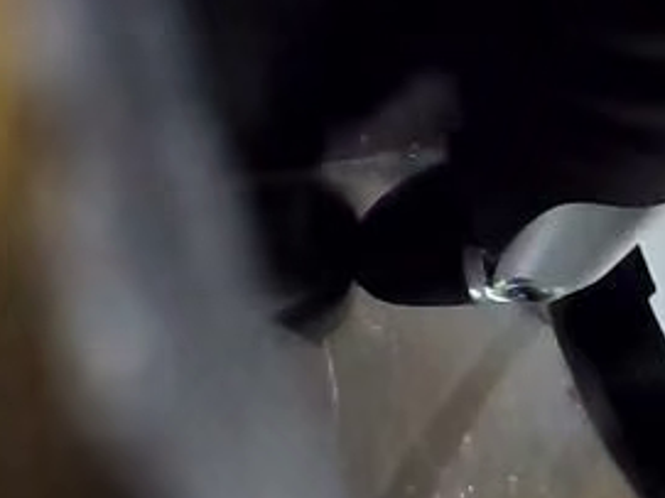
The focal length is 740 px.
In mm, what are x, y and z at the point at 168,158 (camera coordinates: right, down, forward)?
(-14, -7, 60)

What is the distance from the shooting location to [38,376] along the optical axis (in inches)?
2.00

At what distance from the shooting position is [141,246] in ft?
0.19

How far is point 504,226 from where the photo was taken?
0.240 ft

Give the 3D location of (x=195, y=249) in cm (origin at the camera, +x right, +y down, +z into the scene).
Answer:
(-1.2, 0.0, 6.3)

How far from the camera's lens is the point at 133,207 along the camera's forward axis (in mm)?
59

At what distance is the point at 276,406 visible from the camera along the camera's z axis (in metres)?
0.07

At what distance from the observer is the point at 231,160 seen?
6.4 cm

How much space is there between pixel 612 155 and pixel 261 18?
28mm

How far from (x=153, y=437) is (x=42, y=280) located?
15 millimetres

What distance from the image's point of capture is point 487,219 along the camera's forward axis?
7.5cm

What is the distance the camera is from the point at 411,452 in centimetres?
8.4

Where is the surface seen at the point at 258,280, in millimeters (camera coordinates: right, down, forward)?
(-7, 3, 70)

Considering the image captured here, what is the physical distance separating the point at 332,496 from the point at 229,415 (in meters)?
0.02

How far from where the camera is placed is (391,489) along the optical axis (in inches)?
3.11
